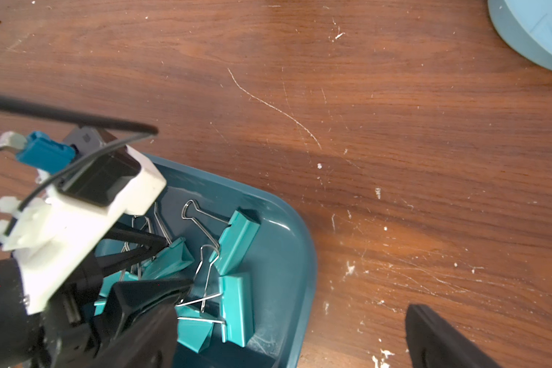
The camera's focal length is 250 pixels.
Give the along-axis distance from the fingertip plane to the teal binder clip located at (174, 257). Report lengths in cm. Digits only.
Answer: 12.1
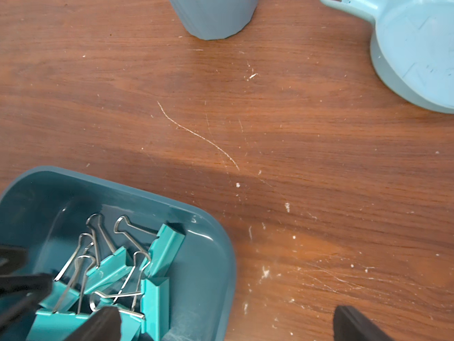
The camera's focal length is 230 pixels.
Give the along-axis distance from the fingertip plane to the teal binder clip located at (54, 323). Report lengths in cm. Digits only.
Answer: 8.7
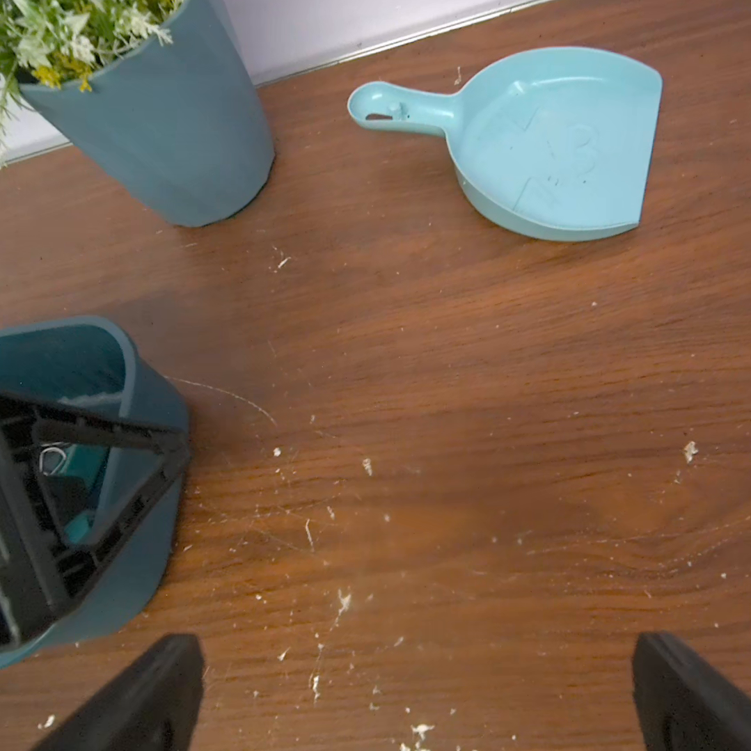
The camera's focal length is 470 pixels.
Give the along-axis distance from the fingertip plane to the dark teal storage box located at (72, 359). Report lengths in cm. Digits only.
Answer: 20.0
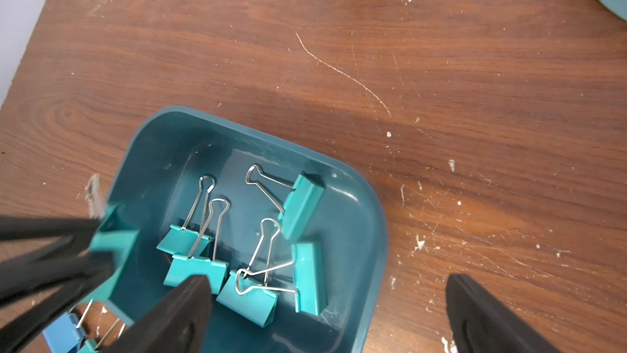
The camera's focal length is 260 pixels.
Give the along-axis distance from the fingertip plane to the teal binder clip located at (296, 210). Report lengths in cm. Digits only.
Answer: 12.1
